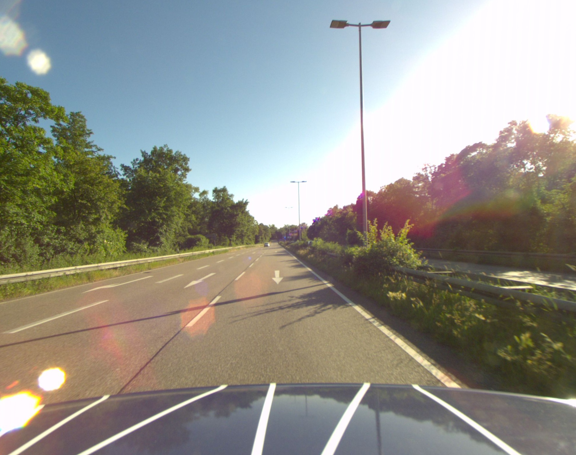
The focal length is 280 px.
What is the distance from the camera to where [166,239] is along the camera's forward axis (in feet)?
101

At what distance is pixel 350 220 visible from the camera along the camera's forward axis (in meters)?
75.0

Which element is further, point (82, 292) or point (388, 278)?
point (82, 292)

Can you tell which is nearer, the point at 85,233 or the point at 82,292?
the point at 82,292

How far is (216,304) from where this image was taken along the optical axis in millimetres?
7433

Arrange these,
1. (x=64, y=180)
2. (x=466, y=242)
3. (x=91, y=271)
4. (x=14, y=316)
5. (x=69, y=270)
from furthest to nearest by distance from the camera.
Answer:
(x=466, y=242), (x=64, y=180), (x=91, y=271), (x=69, y=270), (x=14, y=316)

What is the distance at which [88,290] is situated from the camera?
10.9 metres

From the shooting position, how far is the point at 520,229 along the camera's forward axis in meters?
20.4

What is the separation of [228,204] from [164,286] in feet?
172

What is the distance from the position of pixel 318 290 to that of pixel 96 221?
19483mm

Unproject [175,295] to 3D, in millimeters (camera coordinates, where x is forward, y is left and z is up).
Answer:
(8870, 3783, -2271)

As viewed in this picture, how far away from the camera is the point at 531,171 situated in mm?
47134

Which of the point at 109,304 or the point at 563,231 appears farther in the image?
the point at 563,231

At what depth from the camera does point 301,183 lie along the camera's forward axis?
1617 inches

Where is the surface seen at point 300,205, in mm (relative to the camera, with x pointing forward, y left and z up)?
(41006, -1526, 3074)

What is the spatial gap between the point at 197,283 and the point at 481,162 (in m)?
48.3

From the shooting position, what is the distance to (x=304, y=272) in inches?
557

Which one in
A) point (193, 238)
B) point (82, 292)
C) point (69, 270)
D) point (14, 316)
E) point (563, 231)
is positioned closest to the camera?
point (14, 316)

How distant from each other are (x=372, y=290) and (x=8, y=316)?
380 inches

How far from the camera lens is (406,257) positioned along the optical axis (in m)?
8.39

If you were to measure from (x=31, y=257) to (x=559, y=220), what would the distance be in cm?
2954

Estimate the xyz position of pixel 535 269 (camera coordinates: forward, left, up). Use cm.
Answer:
(1441, -1218, -214)

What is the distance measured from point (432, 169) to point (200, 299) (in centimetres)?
6427
